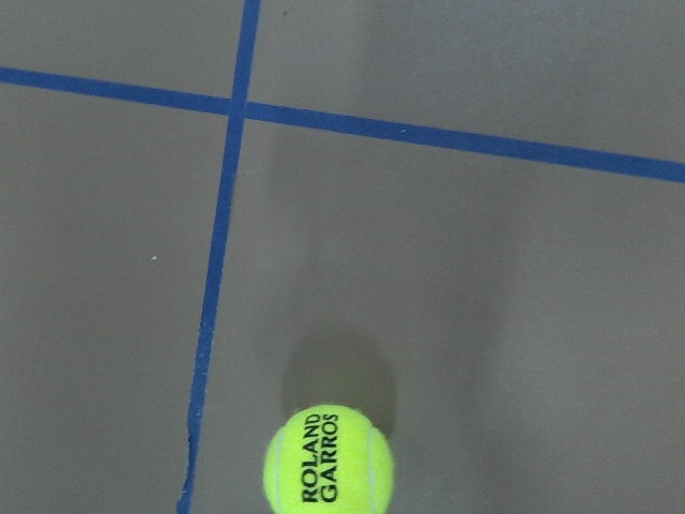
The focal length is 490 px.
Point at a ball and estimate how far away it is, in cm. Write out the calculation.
Pixel: (329, 459)
Opposite edges: (265, 459), (392, 459)
Apparent span = 392 - 265 = 127 px
True span ~ 6.6 cm
Depth = focal length * true span / apparent span = 490 * 6.6 / 127 = 25.5 cm
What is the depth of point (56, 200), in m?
0.319
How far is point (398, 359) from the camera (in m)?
0.292
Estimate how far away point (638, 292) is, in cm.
26.5
